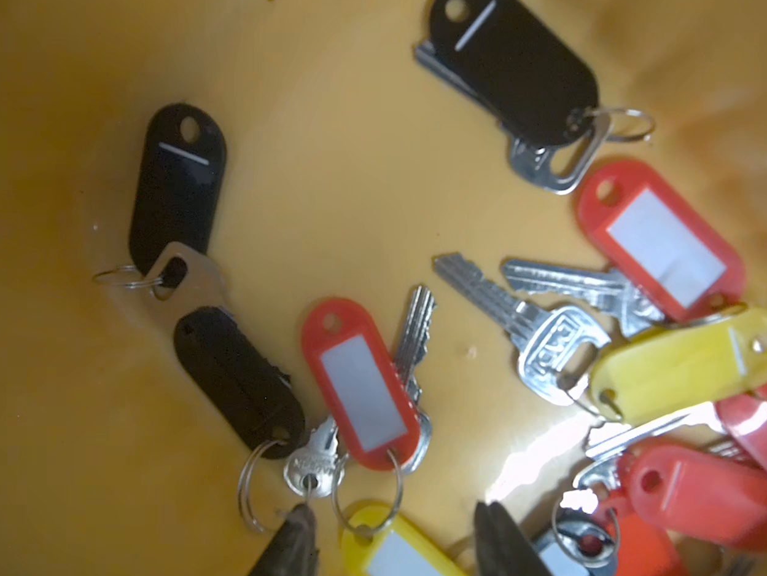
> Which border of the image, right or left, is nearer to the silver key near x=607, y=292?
right
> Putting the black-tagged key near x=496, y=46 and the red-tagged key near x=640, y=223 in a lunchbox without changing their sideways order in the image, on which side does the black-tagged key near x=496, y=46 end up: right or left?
left
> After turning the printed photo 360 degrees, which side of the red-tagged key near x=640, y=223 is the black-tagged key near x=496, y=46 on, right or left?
left
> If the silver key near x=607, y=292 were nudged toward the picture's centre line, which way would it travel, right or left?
left
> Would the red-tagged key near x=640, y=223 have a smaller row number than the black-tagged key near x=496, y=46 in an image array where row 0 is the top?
no
